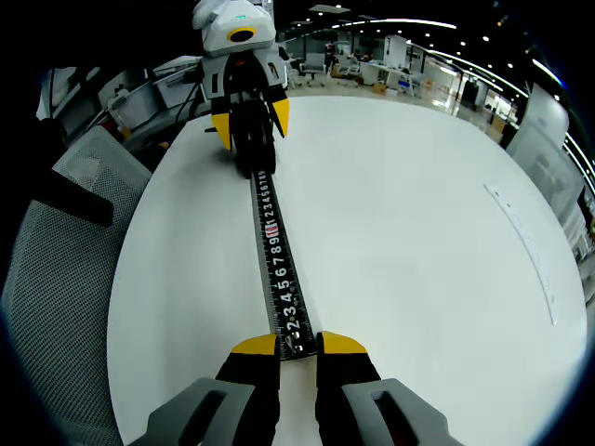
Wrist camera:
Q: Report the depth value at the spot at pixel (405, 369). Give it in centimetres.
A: 10.6 centimetres
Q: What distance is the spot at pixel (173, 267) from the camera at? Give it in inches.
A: 6.3 inches
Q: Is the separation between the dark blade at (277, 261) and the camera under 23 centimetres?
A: Yep
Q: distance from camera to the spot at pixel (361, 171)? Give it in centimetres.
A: 22.9 centimetres
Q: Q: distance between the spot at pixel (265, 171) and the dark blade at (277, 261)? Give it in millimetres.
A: 121 millimetres
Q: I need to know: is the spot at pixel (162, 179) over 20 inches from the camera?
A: Nope
